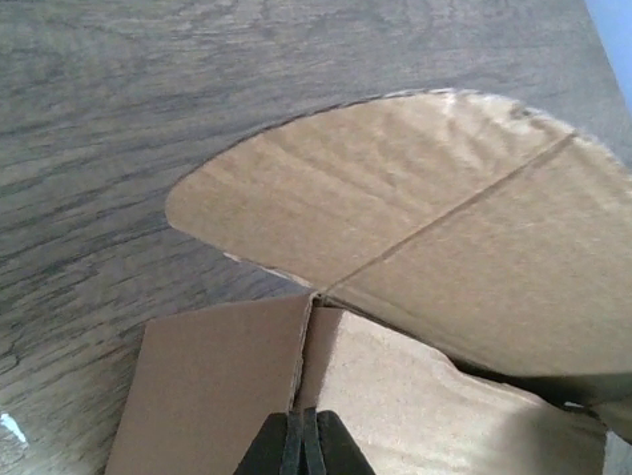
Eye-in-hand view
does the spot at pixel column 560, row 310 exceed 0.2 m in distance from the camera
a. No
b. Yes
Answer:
a.
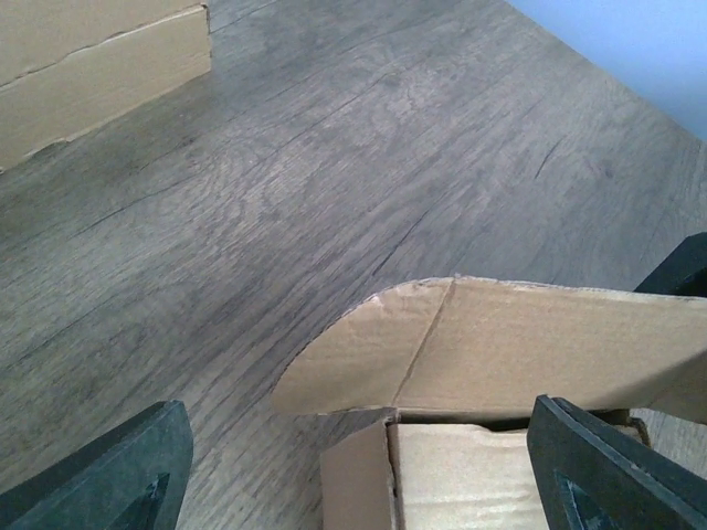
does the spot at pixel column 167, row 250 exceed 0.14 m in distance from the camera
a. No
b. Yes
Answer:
b.
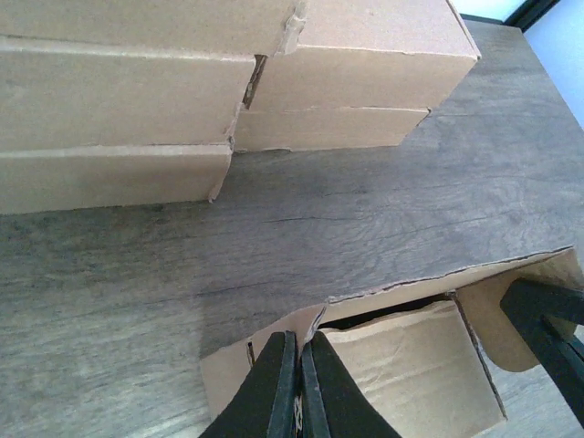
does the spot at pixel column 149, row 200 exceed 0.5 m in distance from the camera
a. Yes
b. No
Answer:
b.
